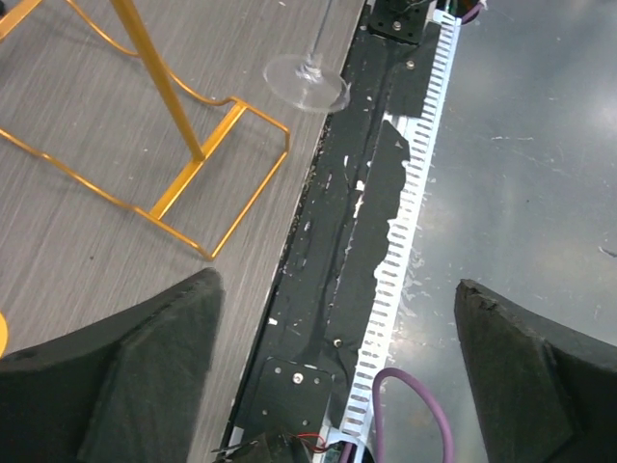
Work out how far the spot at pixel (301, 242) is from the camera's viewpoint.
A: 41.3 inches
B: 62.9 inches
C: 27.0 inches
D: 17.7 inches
D: 17.7 inches
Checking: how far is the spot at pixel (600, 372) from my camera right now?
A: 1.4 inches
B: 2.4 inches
B: 2.4 inches
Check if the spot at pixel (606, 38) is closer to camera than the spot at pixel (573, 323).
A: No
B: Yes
A: No
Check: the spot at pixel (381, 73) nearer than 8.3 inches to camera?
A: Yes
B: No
B: No
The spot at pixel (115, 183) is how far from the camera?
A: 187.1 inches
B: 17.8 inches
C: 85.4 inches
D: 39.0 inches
B: 17.8 inches
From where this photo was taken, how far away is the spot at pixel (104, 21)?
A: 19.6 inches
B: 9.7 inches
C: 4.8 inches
A: 19.6 inches
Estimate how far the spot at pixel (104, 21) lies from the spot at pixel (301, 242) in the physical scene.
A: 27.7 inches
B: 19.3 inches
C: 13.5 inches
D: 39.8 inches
C: 13.5 inches
